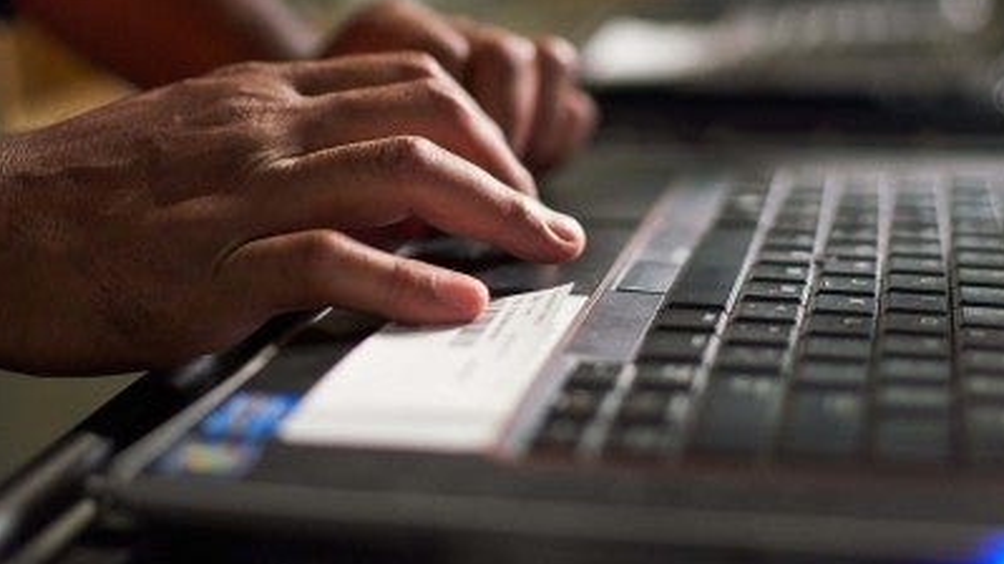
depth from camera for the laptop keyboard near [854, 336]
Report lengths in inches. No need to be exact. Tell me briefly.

Its depth is about 18 inches.

